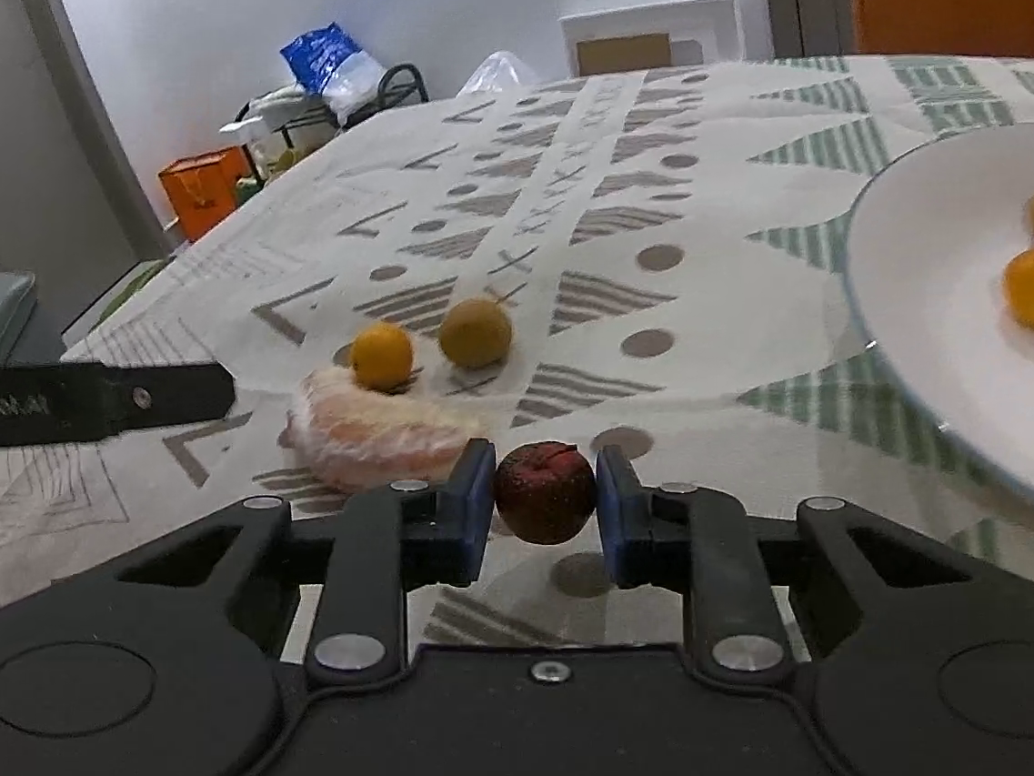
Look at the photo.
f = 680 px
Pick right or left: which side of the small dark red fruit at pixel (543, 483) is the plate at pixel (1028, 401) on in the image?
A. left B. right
B. right
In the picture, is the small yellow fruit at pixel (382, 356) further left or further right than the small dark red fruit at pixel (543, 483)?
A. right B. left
B. left
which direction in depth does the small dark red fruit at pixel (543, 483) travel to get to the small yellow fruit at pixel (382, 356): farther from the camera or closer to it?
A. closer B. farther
B. farther
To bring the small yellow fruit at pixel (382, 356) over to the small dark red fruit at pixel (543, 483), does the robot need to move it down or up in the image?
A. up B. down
B. down
